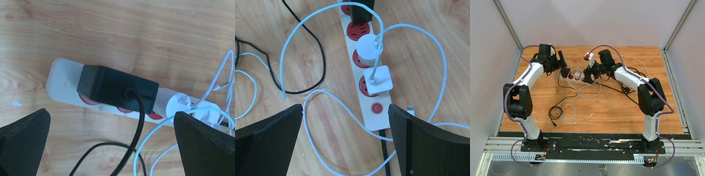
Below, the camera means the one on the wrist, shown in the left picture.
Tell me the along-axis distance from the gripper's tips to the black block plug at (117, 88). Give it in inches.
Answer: Roughly 1.2 in
